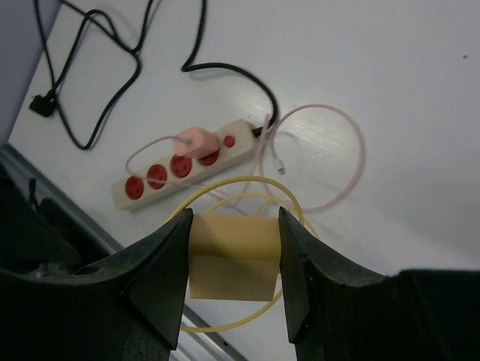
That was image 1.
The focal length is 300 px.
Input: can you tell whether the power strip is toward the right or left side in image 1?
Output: left
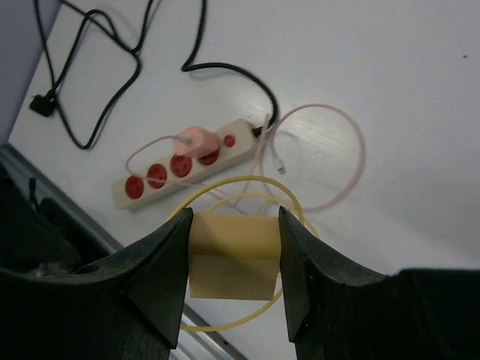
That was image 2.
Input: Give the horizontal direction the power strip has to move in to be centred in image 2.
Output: right
